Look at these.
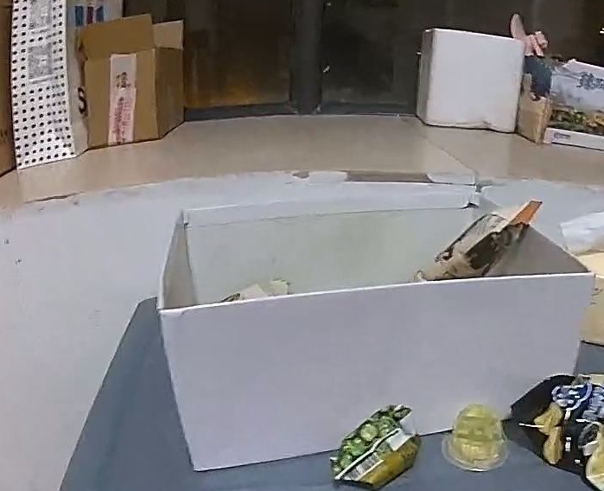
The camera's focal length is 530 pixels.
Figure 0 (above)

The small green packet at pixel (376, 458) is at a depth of 29.9 centimetres.
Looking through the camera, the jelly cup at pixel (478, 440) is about 31.8 centimetres away.
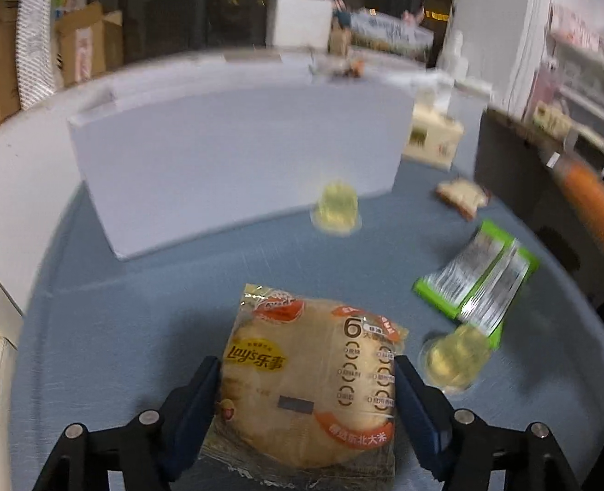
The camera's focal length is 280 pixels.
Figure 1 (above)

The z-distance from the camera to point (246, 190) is 22.0 centimetres.
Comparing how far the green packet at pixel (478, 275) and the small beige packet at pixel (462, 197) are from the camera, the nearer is the green packet.
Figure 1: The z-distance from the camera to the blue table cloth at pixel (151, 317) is 16.3 centimetres.
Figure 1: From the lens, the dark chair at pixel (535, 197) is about 87.2 centimetres away.
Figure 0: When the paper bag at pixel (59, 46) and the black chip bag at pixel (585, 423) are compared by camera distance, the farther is the paper bag.
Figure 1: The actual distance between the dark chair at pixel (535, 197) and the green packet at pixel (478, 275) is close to 108.5 centimetres.
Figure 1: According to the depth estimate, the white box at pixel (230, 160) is 19.6 centimetres from the camera.
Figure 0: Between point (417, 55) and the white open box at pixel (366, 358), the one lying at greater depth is point (417, 55).
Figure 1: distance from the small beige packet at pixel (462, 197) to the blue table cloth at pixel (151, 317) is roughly 34.0 centimetres
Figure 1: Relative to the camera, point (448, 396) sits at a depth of 13.7 centimetres.
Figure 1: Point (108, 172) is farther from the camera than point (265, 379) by 5.8 centimetres.
